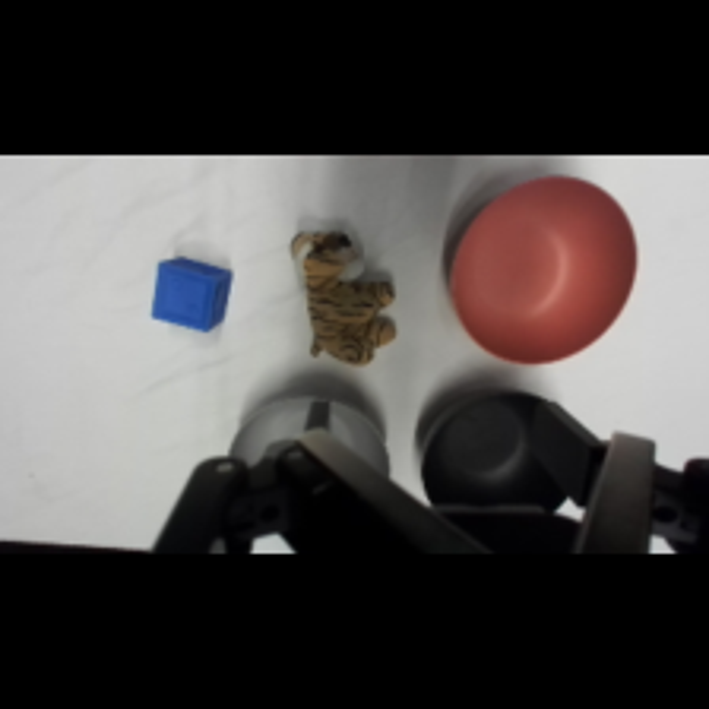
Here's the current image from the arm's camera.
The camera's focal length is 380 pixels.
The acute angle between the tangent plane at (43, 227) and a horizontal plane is 0°.
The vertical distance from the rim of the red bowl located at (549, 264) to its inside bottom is 2.0 in.
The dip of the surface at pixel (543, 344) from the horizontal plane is 53°.
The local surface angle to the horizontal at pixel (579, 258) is 46°.
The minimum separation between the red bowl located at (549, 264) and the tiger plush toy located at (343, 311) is 2.2 in.
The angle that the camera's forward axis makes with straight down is 16°.
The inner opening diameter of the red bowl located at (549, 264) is 6.5 in.
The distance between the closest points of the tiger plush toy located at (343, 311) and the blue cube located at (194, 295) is 2.8 in.
